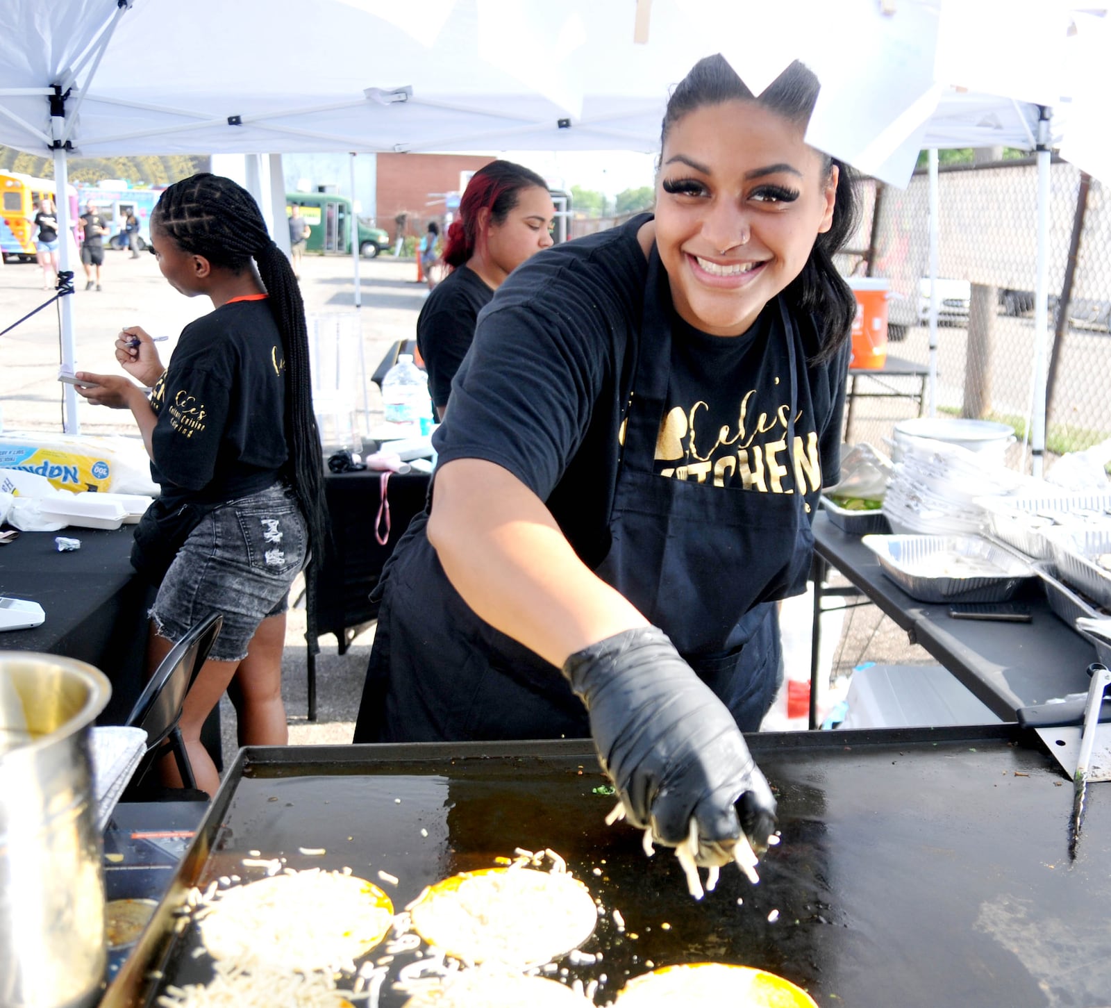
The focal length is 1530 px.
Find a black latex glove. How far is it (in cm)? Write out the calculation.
Position in the image: (670, 745)
Opposite edges: (597, 645), (755, 849)
Size in pixels = √((755 - 597)² + (849 - 645)²) = 258 px
True size ≈ 19.9 cm
Distance from the camera = focal length · true size / size in pixels = 1530 · 19.9 / 258 = 118.0 cm
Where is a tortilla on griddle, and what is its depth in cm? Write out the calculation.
Position in the image: (298, 920)
Opposite edges: (200, 929), (391, 911)
Size in pixels = √((391 - 200)² + (929 - 911)²) = 192 px
True size ≈ 16.0 cm
Distance from the camera = focal length · true size / size in pixels = 1530 · 16.0 / 192 = 127.5 cm
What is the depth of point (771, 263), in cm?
139.7
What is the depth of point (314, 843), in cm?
133.9
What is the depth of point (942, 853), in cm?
134.8
